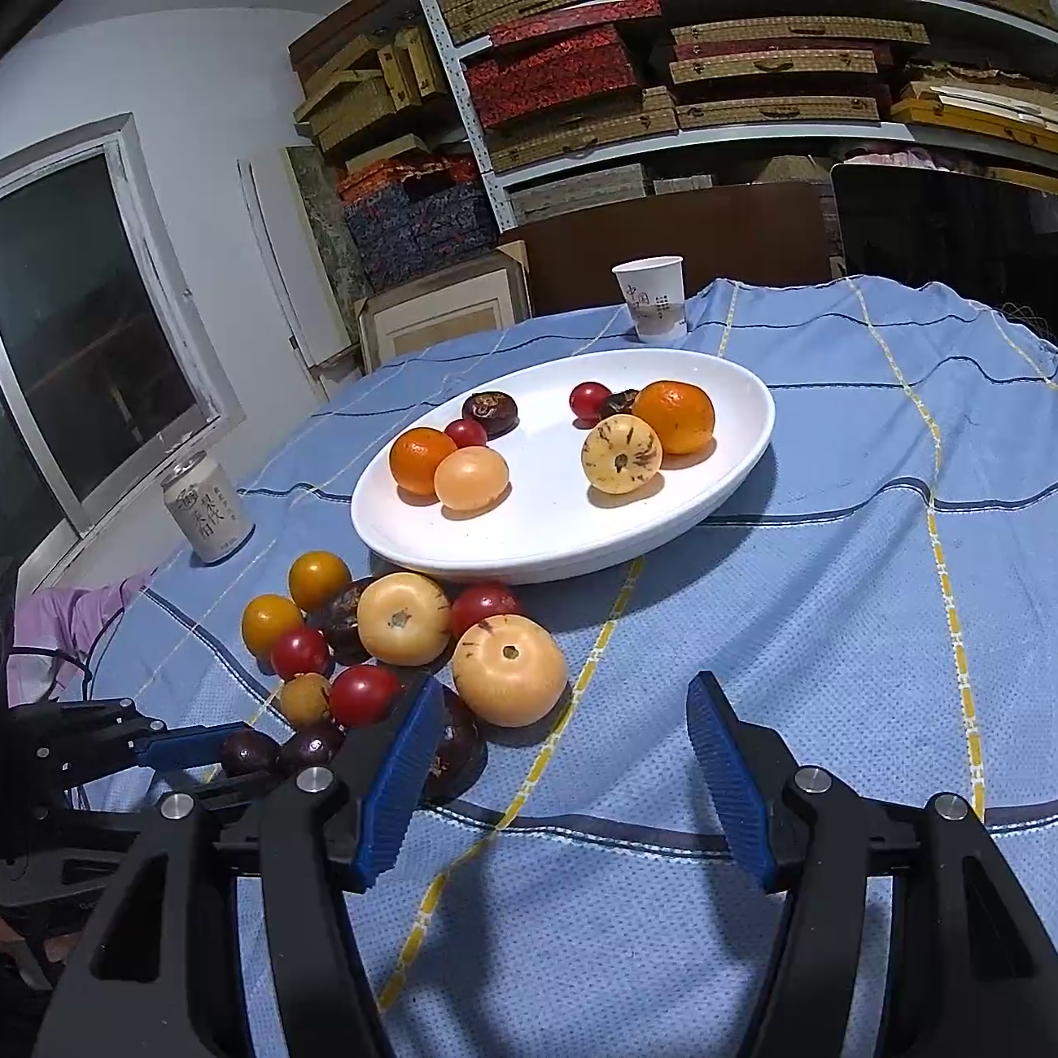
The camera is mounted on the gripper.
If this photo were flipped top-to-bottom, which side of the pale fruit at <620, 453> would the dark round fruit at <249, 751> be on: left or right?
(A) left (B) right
A
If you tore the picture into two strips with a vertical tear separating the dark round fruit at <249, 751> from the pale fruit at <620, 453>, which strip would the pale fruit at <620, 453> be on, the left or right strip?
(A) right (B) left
A
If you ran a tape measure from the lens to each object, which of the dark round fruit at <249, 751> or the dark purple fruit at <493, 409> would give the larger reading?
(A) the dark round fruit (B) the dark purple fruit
B
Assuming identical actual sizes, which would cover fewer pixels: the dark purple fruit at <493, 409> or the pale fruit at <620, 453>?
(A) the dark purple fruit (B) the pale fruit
A
